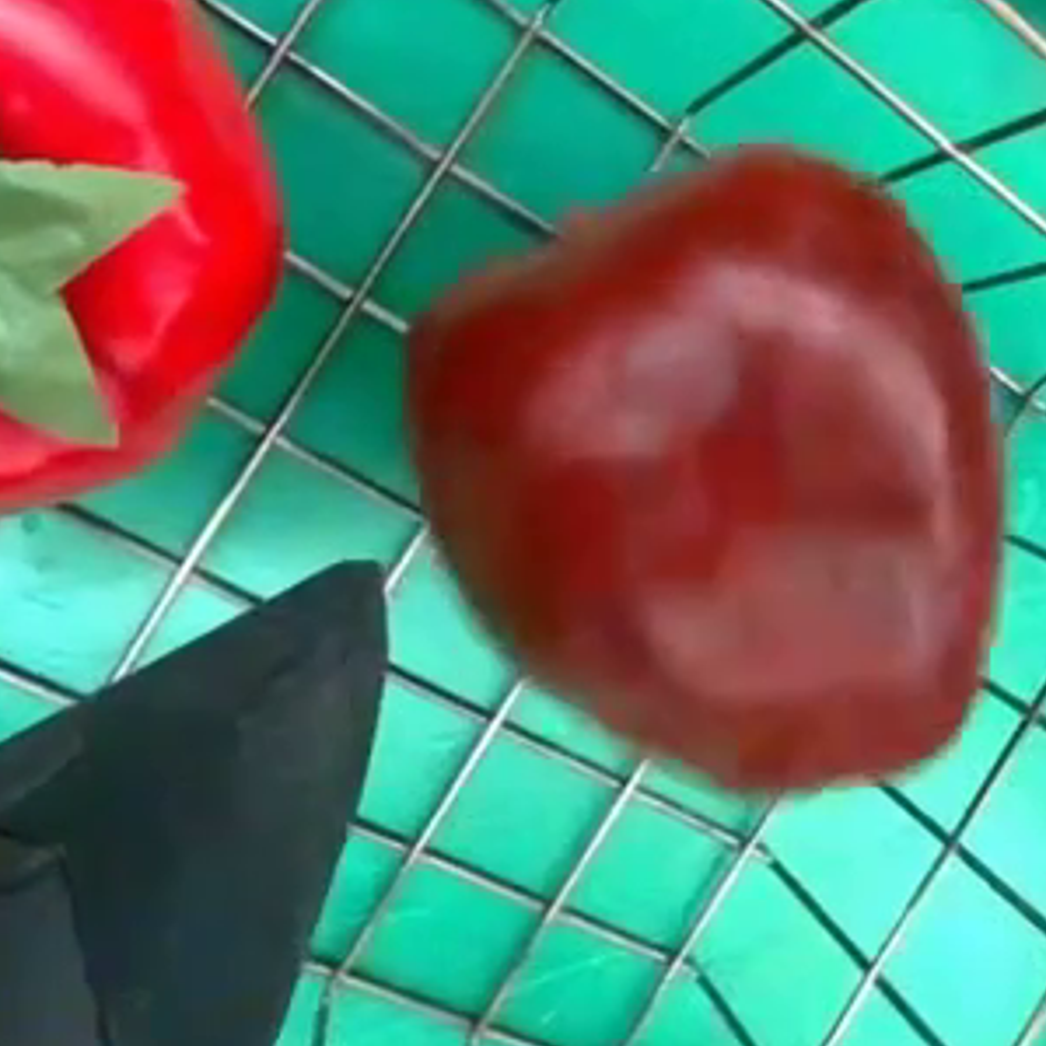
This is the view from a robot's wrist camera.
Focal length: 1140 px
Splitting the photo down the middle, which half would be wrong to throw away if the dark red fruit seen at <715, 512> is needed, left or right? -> right
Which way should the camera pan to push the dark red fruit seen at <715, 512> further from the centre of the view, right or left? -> left
